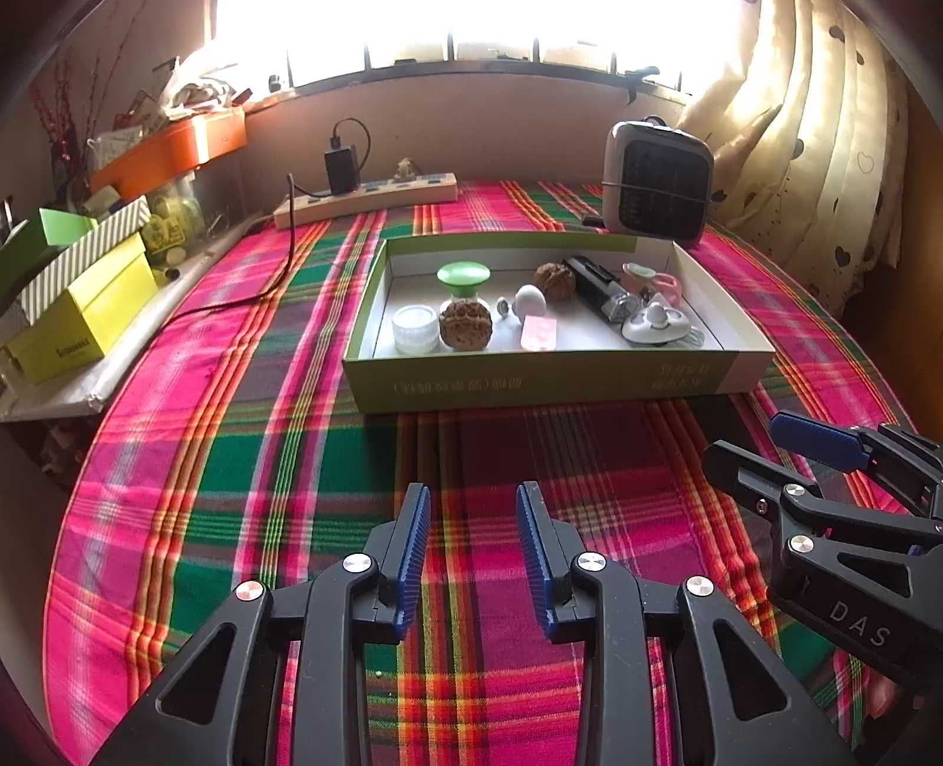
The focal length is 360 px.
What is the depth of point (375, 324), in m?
0.21
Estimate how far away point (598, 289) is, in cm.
22.4
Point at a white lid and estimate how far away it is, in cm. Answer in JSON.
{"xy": [414, 323], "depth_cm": 19.9}
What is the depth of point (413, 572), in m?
0.08
